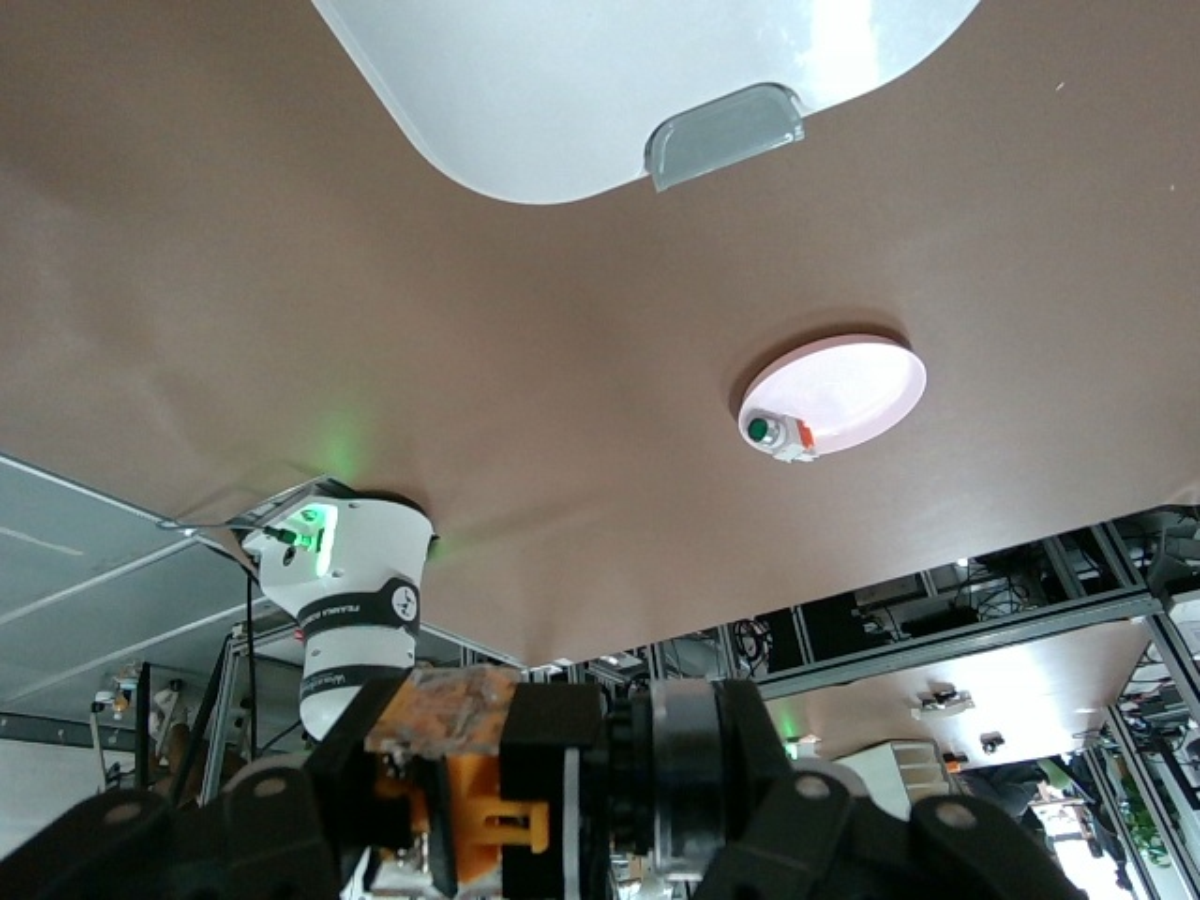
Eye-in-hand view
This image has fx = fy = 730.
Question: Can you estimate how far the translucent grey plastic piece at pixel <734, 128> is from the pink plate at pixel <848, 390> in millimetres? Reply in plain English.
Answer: The distance is about 455 millimeters.

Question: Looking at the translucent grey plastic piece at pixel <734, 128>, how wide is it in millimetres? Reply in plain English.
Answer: That'd be about 25 millimeters.

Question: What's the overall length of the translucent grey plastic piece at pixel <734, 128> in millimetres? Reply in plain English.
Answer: I'd say 61 millimeters.

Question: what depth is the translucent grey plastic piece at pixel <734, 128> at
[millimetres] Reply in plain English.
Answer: It's 286 millimeters away.

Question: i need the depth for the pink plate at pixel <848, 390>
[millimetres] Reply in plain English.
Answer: Approximately 697 millimeters.

